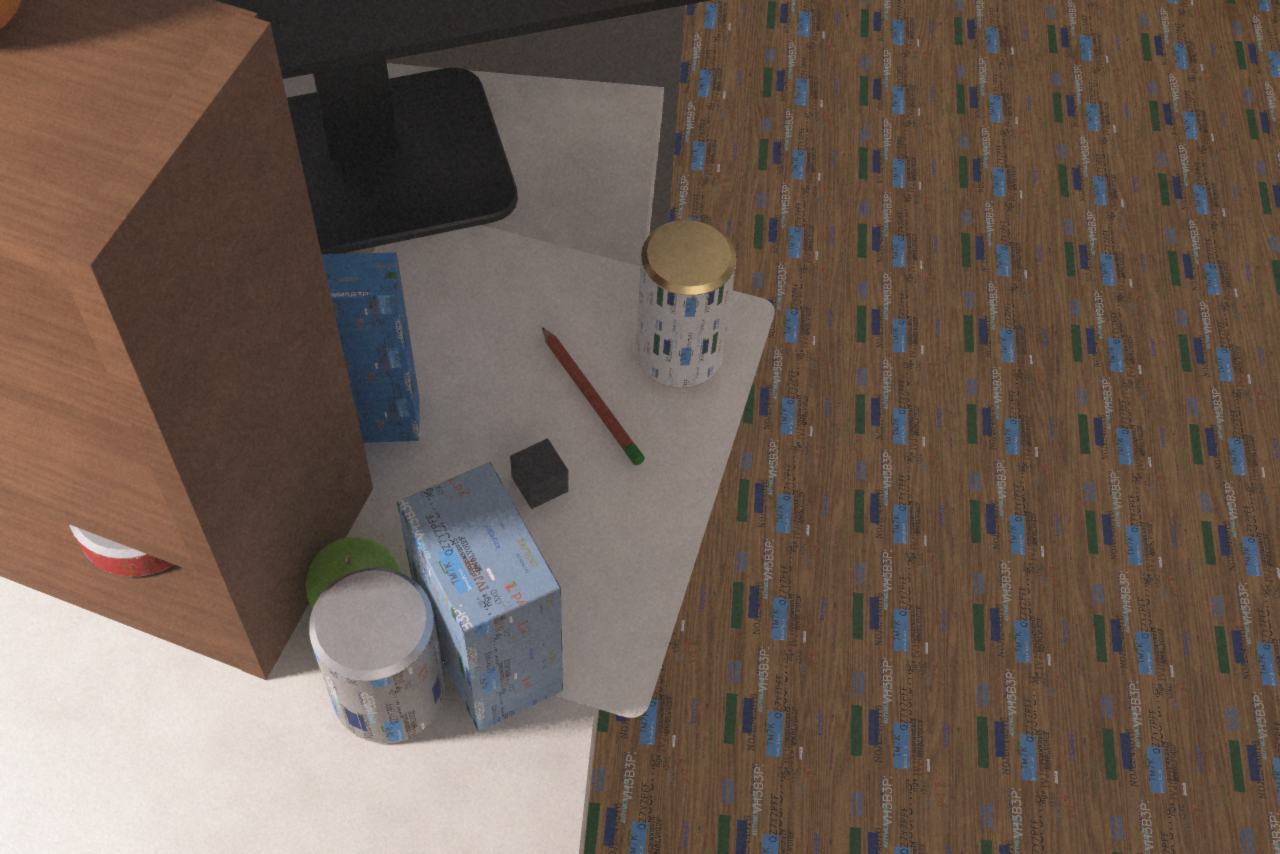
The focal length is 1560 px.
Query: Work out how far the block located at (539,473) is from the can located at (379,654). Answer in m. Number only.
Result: 0.2
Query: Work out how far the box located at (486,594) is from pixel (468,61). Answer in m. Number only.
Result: 0.8
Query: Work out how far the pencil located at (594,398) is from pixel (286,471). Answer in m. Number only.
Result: 0.3
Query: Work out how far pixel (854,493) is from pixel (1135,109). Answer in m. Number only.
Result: 0.9
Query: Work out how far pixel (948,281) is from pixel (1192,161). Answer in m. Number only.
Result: 0.5
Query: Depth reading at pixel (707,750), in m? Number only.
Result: 2.0
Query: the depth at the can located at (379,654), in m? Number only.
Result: 0.9
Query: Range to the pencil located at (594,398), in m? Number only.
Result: 1.1
